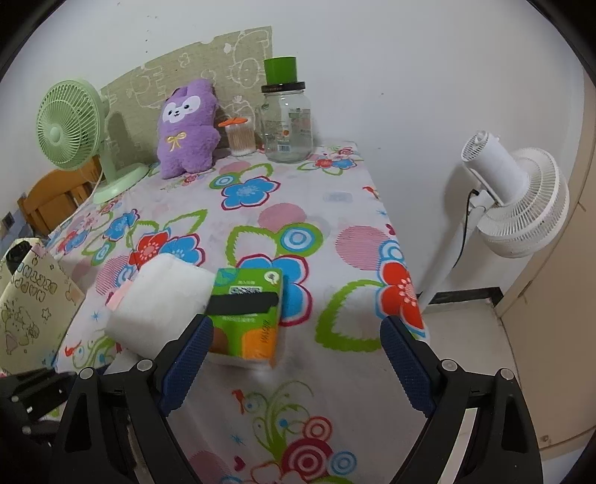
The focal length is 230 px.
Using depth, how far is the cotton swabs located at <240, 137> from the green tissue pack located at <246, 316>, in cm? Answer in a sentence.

Between the cotton swabs located at <240, 137> and the green tissue pack located at <246, 316>, the distance is 38.2 cm.

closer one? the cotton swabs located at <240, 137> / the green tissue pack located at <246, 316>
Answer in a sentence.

In this photo, of the cotton swabs located at <240, 137> and the green tissue pack located at <246, 316>, the one closer to the camera is the green tissue pack.

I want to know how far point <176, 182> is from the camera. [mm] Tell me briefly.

Looking through the camera, point <176, 182> is about 375 mm away.

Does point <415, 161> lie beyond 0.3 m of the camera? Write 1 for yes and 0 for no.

1

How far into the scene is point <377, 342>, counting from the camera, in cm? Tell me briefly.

In camera coordinates, point <377, 342> has a depth of 14.7 cm.

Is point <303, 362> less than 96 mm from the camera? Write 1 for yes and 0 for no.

0

